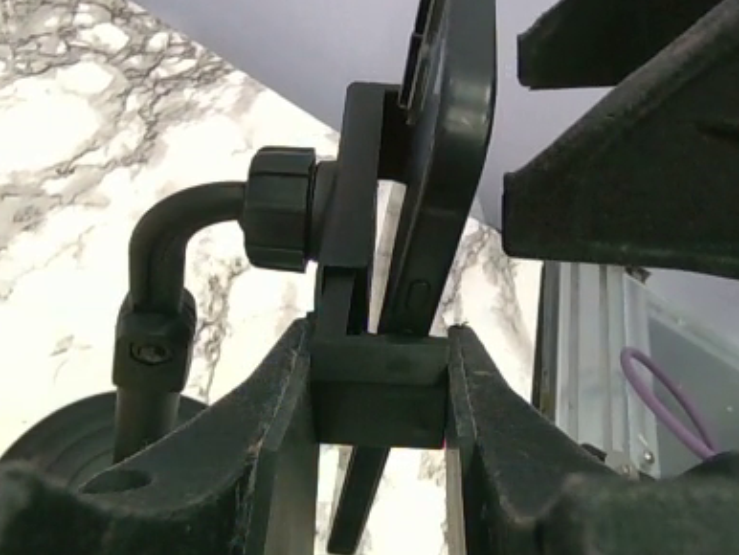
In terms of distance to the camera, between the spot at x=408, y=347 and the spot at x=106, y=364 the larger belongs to the spot at x=106, y=364.
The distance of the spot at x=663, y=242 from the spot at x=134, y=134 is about 37.7 cm.
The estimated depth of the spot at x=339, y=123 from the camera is 57.2 cm.
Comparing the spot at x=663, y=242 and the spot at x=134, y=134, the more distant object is the spot at x=134, y=134.
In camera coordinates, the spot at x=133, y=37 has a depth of 48.0 cm.
